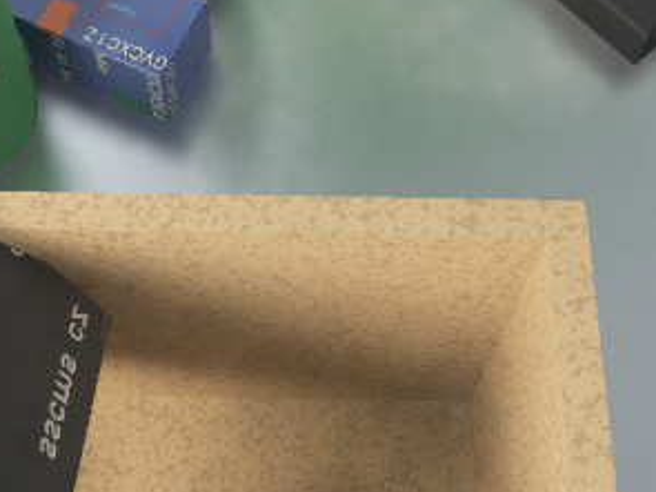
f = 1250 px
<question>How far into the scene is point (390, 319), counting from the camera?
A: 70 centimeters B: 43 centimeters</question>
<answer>B</answer>
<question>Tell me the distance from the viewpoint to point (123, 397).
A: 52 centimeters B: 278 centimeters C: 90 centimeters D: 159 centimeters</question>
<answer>A</answer>
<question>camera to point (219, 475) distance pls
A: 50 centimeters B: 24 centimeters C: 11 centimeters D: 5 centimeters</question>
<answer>A</answer>
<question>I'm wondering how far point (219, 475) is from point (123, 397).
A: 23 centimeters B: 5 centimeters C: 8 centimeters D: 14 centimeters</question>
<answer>B</answer>
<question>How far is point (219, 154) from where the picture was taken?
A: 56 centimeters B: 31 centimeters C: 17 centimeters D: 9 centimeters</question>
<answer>A</answer>
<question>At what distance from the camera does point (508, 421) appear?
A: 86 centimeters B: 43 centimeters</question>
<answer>B</answer>
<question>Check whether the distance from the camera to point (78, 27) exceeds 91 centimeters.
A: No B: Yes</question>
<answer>A</answer>
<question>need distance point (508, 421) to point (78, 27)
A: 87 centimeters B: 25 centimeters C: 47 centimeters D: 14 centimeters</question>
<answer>B</answer>
